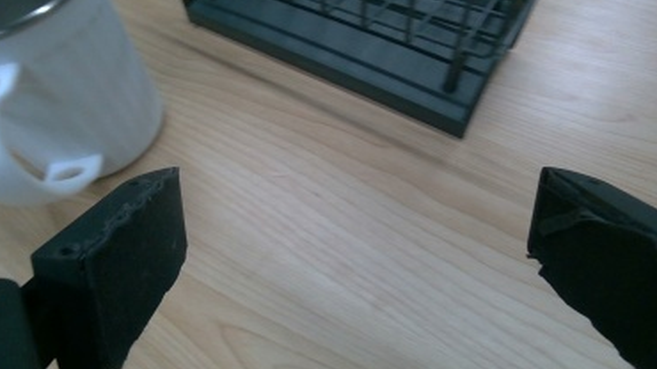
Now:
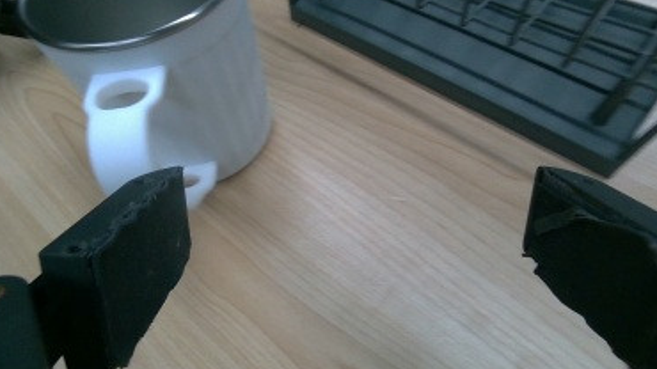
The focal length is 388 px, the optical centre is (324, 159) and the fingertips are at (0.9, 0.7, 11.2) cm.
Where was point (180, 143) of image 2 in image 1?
[54, 136]
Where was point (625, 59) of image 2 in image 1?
[458, 32]
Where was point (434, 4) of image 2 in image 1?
out of view
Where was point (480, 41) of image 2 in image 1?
[351, 28]
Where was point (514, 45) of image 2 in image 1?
[369, 26]
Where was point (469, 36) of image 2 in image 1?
[344, 24]
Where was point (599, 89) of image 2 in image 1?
[445, 60]
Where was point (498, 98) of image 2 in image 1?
[368, 77]
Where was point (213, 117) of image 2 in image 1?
[86, 111]
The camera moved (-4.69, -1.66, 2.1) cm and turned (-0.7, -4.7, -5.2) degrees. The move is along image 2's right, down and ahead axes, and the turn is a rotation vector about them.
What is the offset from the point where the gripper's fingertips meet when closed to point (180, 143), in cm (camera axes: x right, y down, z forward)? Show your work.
In image 1: (54, 136)
Lens distortion: small
Corrected for the turn = (54, 136) rotated by (0.7, 4.7, 5.2) degrees = (102, 111)
Shift in x = 102 - 180 = -78 px
Pixels from centre = 102 - 324 = -222 px
Depth = (focal length * move right - pixels from centre * move ahead) / shift = (388 * (-4.69) - (-222) * 2.1) / (-78) = (-1819.72 - (-466.2)) / (-78) = -1353.52 / (-78) = 17.4 cm
Right of the camera = (x - centre x) * depth / focal length = (180 - 324) * 17.4 / 388 = -6.5 cm
Down from the camera = (y - centre y) * depth / focal length = (143 - 159) * 17.4 / 388 = -0.7 cm
Offset = (right, down, depth) - fingertips = (-6.5, -0.7, 17.4) - (0.9, 0.7, 11.2) = (-7.4, -1.4, 6.2) cm
Would closing now pinch that exact spot? no
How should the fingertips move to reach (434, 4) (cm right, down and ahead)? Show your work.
In image 1: out of view, so can't triangulate
Estimated depth: about 25.8 cm
Right of the camera = (x - centre x) * depth / focal length = (434 - 324) * 25.8 / 388 = 7.3 cm
Down from the camera = (y - centre y) * depth / focal length = (4 - 159) * 25.8 / 388 = -10.3 cm
Offset = (right, down, depth) - fingertips = (7.3, -10.3, 25.8) - (0.9, 0.7, 11.2) = (6.4, -11.0, 14.6) cm
Would closing now pinch that exact spot? no
